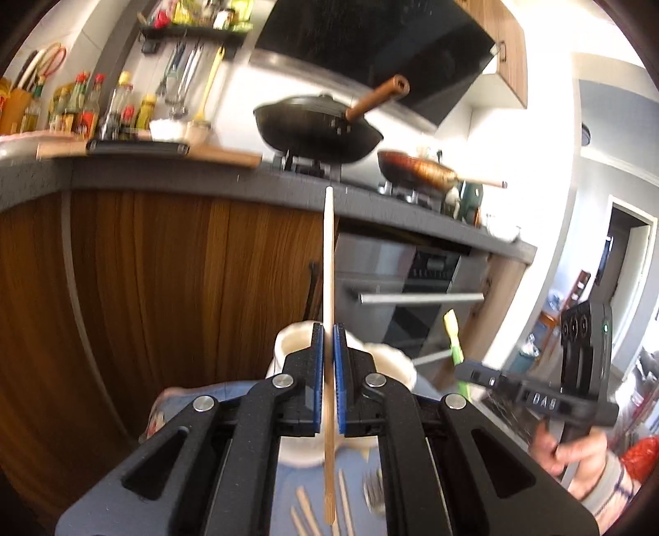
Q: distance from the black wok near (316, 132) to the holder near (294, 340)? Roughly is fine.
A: 46 cm.
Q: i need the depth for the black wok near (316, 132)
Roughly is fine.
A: 50 cm.
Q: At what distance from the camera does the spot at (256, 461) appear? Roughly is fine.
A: 5 cm.
